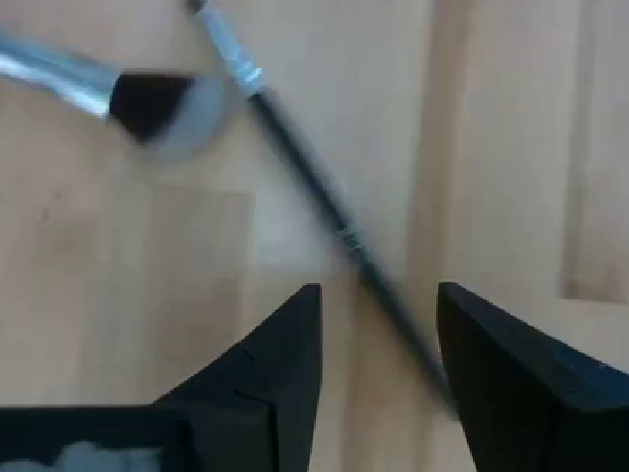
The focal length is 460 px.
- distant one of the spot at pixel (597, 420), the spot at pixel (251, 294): spot at pixel (251, 294)
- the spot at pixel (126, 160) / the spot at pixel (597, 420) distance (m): 0.128
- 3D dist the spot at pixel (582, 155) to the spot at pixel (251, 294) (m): 0.102
